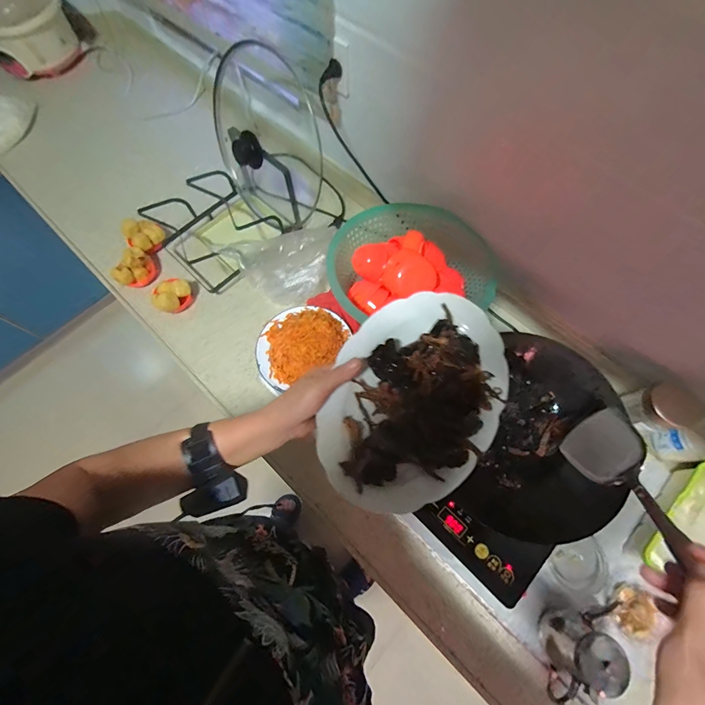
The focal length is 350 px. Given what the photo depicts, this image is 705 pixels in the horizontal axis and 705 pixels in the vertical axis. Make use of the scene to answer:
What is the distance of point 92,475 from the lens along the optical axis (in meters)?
0.370

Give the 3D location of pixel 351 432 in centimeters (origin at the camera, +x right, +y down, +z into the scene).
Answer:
(-0.1, 9.7, 43.2)

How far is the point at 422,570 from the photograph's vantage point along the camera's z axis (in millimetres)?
614

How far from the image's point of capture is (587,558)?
60.8cm

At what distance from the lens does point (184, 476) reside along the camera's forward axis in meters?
0.396

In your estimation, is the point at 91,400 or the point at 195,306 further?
the point at 91,400

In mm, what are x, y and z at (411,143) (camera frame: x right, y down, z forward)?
(132, -467, 790)

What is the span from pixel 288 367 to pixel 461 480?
336mm

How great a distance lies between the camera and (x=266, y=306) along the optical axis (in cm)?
79.2

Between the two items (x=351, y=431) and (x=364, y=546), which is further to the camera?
(x=364, y=546)

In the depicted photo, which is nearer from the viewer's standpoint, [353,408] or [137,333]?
[353,408]

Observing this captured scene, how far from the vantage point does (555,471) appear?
55.6cm

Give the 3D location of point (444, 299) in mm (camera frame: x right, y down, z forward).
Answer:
(126, -73, 486)

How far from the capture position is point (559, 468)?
555 mm

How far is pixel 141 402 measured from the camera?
207.7cm

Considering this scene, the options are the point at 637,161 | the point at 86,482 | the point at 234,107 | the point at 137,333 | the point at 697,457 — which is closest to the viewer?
the point at 86,482

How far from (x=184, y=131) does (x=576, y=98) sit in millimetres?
1062

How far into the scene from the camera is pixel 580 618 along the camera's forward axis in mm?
542

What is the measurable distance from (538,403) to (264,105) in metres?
0.981

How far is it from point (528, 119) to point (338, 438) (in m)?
0.740

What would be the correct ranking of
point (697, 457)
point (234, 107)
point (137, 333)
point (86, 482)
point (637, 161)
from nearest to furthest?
1. point (86, 482)
2. point (697, 457)
3. point (637, 161)
4. point (234, 107)
5. point (137, 333)

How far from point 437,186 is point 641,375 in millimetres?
578

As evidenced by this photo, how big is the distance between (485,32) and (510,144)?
7.83 inches
